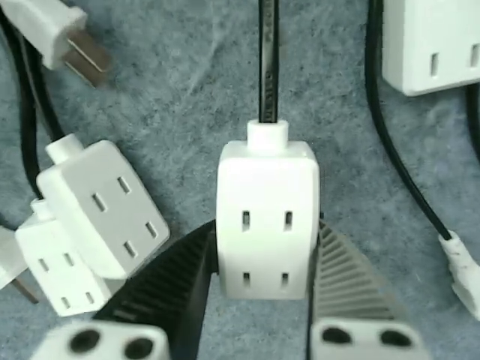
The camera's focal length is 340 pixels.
(1) Where in 3D space is the plug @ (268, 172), relative to the camera? Use the camera axes x right, y up, z backward and give the answer in centimeters.
Solution: (0.9, 0.2, -9.8)
